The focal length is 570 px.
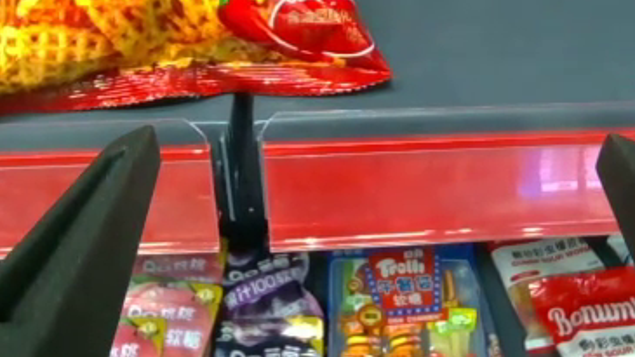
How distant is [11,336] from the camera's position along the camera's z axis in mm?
75

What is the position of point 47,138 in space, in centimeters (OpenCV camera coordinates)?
(-10.3, -1.5, 22.0)

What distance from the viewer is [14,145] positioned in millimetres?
219

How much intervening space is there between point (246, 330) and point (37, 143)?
0.401 metres

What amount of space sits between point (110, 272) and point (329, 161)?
121mm

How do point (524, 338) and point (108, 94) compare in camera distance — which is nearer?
point (108, 94)

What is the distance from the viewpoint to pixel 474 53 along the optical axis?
0.241m

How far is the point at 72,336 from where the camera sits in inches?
3.30

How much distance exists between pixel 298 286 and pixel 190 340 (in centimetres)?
12.3

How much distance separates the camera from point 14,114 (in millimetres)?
226

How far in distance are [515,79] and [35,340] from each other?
7.91 inches

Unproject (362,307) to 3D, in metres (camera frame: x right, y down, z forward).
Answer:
(0.048, 0.135, 0.596)

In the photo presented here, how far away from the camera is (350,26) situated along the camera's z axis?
0.714ft

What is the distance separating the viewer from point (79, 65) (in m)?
0.215

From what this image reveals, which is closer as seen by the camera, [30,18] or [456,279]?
[30,18]

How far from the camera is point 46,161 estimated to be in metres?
0.213

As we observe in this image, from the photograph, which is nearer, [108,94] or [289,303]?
[108,94]

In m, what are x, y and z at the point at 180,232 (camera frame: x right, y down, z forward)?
(-0.054, 0.022, 0.229)

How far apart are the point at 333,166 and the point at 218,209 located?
0.052m

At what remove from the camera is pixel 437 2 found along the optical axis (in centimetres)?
27.3

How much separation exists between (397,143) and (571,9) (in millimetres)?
127
